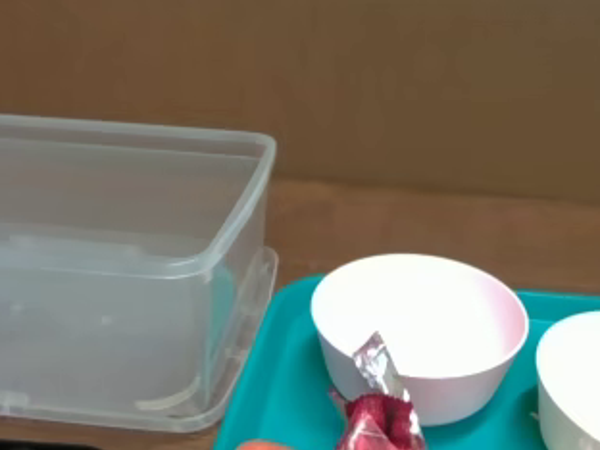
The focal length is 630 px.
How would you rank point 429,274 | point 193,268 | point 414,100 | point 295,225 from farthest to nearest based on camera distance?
point 414,100 > point 295,225 > point 429,274 > point 193,268

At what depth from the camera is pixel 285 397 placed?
34.7 cm

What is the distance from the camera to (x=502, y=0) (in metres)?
0.535

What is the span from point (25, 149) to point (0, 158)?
0.023 meters

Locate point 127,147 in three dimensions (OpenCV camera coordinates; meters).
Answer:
(-0.114, -0.051, 0.431)

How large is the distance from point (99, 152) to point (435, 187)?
1.064ft

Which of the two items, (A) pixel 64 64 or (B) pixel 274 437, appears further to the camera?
(A) pixel 64 64

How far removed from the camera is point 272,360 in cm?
36.7

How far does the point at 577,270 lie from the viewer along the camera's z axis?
48.0 cm

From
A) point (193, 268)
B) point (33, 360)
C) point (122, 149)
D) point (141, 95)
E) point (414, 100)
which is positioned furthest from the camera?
point (141, 95)

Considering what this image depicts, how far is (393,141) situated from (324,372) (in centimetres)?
30.1

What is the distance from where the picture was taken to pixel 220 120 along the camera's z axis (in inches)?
24.56

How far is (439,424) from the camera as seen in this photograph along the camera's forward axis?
0.316 metres

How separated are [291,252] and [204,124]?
19.6 cm

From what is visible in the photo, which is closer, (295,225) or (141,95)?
(295,225)

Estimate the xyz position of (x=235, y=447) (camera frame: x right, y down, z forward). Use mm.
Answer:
(-31, 109, 304)

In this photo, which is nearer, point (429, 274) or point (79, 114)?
point (429, 274)

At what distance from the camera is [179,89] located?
619 mm

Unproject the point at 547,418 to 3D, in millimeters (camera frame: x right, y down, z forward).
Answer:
(120, 94, 290)

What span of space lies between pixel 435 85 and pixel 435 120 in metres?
0.032

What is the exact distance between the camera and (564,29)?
0.536 metres

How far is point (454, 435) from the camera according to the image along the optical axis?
31.8 centimetres

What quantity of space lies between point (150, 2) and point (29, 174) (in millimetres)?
217
